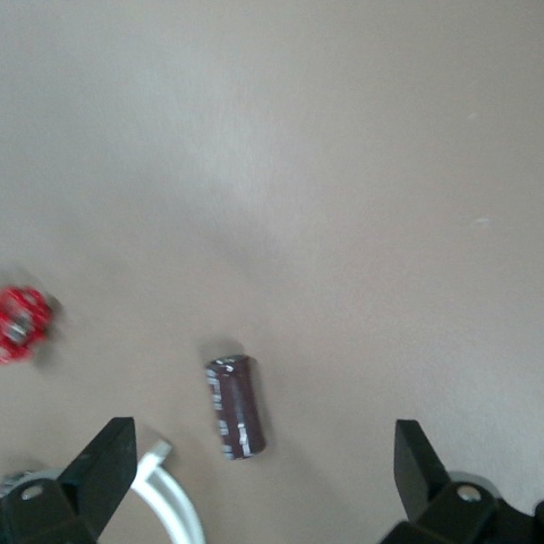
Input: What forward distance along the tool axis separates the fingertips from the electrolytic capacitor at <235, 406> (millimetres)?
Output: 110 millimetres
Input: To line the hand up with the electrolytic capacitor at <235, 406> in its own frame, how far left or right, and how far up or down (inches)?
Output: 1.0 inches left, 1.1 inches down
